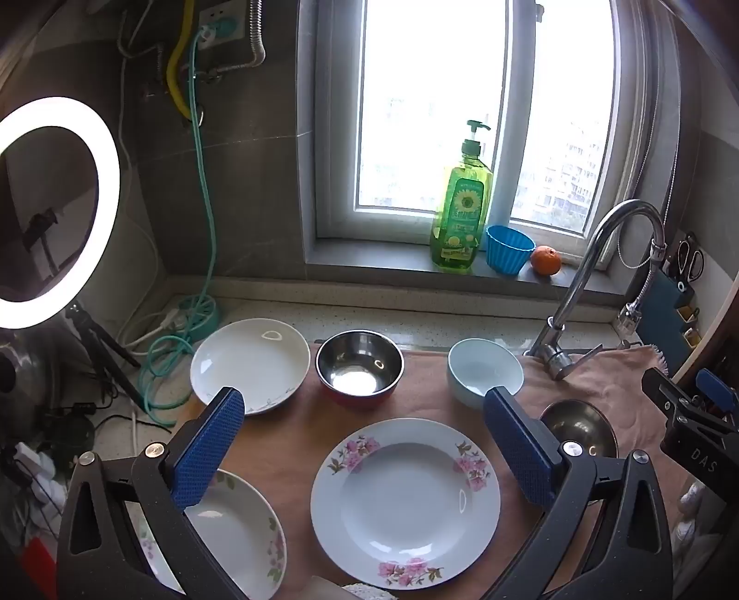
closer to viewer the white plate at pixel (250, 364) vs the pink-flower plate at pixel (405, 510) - The pink-flower plate.
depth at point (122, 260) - 40 cm.
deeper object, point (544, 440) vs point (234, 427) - Point (234, 427).
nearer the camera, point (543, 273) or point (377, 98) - Point (377, 98).
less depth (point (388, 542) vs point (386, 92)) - Point (388, 542).
